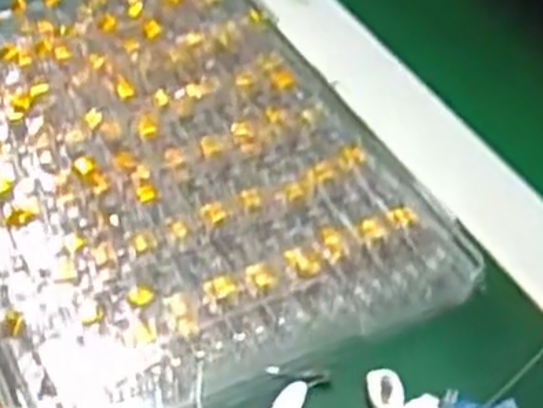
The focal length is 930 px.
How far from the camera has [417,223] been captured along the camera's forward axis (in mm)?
406

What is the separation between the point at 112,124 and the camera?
44.2cm

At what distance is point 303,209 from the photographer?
40.8 cm

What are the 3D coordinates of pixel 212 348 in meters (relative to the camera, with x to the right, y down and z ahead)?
(-0.023, 0.056, 0.361)

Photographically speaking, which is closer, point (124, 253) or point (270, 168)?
point (124, 253)

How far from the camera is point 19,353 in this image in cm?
35.2

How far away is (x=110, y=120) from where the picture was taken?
1.455ft

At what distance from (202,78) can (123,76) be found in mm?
41

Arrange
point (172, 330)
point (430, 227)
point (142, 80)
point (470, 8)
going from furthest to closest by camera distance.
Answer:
point (470, 8) > point (142, 80) > point (430, 227) > point (172, 330)

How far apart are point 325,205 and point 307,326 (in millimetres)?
60

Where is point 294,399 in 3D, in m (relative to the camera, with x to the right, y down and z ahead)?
(0.009, 0.074, 0.352)

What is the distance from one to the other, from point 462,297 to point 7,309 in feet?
0.623

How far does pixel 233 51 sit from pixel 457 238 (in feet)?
0.497

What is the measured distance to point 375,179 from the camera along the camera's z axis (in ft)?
1.371

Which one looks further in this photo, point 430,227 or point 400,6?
point 400,6

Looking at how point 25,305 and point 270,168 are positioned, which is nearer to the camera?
point 25,305

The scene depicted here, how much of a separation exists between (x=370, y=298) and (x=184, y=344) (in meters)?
0.082

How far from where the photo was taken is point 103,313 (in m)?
0.365

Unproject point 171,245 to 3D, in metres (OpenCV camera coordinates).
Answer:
(-0.042, 0.017, 0.388)

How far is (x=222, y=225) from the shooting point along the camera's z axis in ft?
1.312

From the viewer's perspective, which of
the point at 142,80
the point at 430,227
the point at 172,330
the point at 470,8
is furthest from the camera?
the point at 470,8

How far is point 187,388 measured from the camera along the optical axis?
35.5cm

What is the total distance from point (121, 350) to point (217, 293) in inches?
1.77
